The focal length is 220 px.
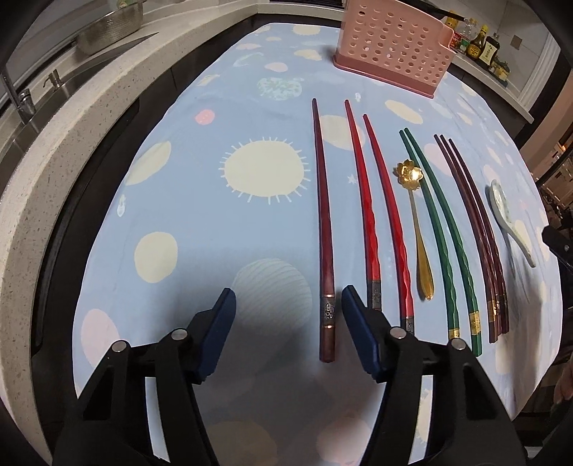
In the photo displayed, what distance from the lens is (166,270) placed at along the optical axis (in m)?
0.124

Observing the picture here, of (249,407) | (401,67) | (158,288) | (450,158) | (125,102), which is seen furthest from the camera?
(401,67)

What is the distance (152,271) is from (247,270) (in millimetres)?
64

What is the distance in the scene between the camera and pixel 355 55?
0.776 feet

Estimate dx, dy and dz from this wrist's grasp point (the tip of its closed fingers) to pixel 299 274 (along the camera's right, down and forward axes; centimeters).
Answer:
(0.8, -1.0, -0.1)

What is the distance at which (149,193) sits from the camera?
14.4cm

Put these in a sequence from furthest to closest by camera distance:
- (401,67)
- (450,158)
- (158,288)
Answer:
(401,67)
(450,158)
(158,288)

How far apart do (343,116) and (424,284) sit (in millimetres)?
174

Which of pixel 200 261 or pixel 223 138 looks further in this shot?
pixel 223 138

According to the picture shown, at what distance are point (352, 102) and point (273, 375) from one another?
0.265 meters

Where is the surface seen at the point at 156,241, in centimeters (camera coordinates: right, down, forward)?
(-8.8, 0.6, 13.1)

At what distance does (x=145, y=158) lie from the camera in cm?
15.9

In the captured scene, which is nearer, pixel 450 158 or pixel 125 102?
pixel 125 102

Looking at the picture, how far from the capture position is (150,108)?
211mm

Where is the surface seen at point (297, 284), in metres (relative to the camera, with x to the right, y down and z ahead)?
(0.006, 0.030, 0.128)

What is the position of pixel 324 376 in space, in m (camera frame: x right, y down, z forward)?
(0.021, 0.082, 0.105)

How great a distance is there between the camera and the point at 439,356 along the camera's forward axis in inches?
2.38

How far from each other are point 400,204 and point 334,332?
109mm

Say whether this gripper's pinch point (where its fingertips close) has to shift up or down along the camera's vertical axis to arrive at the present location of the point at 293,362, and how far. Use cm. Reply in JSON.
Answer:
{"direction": "down", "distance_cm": 3.8}

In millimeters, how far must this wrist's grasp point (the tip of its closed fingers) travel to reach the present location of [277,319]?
20

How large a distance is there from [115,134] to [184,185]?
128 millimetres

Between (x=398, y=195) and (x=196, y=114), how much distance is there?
201 millimetres

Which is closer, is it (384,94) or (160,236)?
(160,236)

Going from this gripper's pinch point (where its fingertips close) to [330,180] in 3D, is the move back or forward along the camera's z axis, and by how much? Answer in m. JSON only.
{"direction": "forward", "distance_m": 0.030}

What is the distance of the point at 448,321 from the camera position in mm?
119

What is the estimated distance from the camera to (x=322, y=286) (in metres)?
0.127

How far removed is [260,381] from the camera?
4.00 inches
